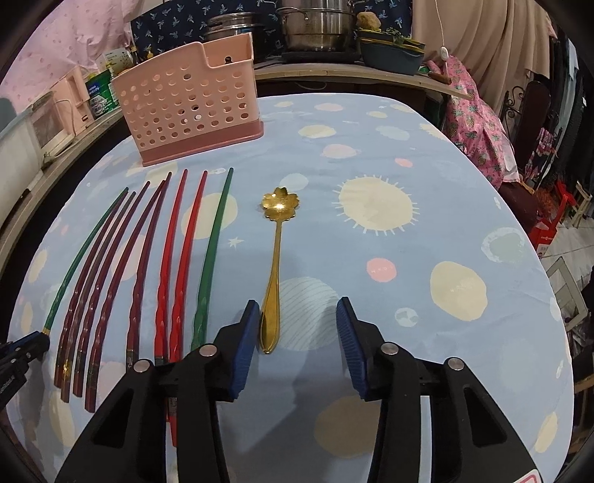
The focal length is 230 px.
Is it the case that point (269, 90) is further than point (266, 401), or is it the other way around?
point (269, 90)

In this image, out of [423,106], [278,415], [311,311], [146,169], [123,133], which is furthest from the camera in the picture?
[423,106]

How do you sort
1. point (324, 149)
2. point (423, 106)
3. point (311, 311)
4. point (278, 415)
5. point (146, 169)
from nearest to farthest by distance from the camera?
1. point (278, 415)
2. point (311, 311)
3. point (324, 149)
4. point (146, 169)
5. point (423, 106)

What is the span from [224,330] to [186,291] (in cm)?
6.7

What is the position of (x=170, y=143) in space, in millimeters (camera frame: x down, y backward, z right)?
(-142, -250, -172)

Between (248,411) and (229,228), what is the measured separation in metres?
0.129

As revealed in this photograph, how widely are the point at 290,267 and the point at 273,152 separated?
0.499ft

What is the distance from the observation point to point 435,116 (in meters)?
0.657

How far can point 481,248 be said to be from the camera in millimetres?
143

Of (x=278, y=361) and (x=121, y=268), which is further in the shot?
(x=121, y=268)

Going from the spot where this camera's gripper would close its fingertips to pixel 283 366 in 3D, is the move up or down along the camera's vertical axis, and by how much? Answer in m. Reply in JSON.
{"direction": "down", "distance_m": 0.025}

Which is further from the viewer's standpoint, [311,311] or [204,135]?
[204,135]

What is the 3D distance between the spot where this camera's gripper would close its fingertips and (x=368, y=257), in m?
0.058

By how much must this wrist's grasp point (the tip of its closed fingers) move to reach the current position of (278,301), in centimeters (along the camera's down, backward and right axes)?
(-0.6, -0.4, -1.3)

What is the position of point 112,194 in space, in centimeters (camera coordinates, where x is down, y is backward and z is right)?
(-7.6, -23.3, -25.7)

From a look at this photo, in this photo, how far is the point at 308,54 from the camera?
0.588 meters

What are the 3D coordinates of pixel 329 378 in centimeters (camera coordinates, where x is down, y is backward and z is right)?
(6.6, -10.4, 1.6)

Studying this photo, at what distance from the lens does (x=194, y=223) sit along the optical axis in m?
0.178

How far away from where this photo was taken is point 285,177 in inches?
8.12

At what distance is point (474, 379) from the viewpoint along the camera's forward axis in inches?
2.05

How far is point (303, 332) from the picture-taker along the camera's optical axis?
0.121m

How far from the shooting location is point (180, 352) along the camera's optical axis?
0.374 feet

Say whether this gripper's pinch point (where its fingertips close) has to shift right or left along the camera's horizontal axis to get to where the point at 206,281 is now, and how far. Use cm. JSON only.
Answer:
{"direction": "left", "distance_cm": 6.2}

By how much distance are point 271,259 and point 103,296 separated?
151 mm

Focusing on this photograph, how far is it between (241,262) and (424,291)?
0.398 ft

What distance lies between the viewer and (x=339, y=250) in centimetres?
15.2

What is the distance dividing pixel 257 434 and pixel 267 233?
0.429ft
